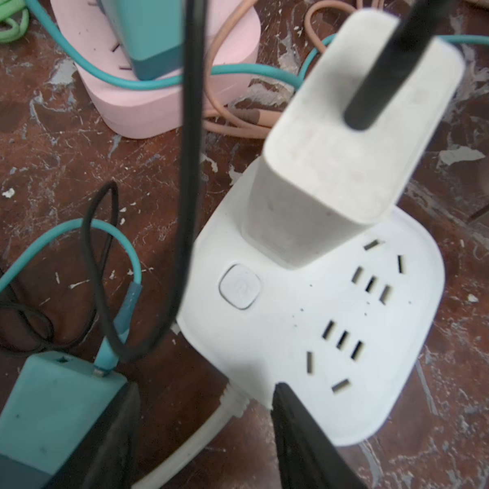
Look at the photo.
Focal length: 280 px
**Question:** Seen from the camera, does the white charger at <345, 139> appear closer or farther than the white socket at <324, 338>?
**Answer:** Closer.

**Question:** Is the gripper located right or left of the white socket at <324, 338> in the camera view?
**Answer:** Left.

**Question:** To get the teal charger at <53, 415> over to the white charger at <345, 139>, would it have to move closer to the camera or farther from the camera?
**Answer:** Closer.

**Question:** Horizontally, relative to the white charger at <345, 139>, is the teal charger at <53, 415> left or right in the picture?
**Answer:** Left.

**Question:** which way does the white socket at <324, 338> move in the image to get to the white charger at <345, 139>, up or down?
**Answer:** Up.

